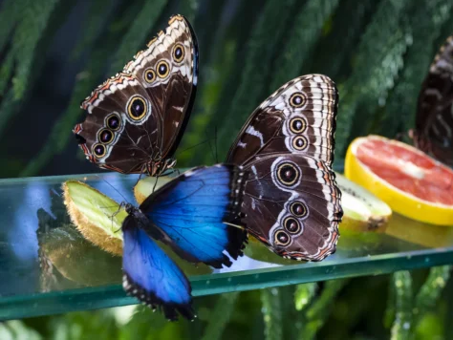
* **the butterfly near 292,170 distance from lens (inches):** 20.4
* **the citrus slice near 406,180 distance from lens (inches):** 24.9
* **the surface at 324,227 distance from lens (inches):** 20.2
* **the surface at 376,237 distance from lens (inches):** 22.4
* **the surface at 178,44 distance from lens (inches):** 20.1
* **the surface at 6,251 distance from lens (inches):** 19.6
